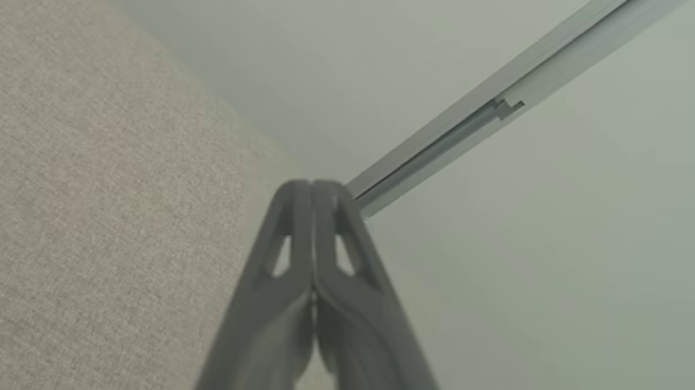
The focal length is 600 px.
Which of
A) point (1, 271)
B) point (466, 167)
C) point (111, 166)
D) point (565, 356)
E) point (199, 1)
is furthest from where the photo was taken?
point (565, 356)

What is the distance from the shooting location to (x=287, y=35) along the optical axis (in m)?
0.67

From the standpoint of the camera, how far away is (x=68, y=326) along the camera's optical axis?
20.9cm

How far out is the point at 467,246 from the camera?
902 mm

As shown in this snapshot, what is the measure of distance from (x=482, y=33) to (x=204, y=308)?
52.9 cm

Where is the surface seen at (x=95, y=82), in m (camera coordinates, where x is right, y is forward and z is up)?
(-0.131, 0.302, 0.058)

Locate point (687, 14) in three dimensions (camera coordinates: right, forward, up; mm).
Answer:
(391, 684, 208)

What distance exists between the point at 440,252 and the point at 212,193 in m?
0.62

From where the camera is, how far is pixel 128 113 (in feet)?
1.01

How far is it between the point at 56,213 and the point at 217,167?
4.91 inches

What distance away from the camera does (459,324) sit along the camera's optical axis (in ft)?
1.73

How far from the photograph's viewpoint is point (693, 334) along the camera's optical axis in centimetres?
99.3

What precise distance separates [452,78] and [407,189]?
17.5 cm

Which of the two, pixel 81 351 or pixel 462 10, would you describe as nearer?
pixel 81 351

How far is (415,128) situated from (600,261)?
36.2 cm

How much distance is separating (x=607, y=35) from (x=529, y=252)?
13.60 inches

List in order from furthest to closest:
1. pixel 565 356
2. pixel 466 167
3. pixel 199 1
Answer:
pixel 565 356 > pixel 466 167 > pixel 199 1

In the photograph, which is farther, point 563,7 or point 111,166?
point 563,7

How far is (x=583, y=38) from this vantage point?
69.4 centimetres

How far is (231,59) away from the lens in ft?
2.26

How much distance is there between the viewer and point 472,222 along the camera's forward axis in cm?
87.6

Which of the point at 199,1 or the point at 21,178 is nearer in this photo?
the point at 21,178

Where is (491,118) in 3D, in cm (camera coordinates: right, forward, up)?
(18.1, 76.3, 9.6)
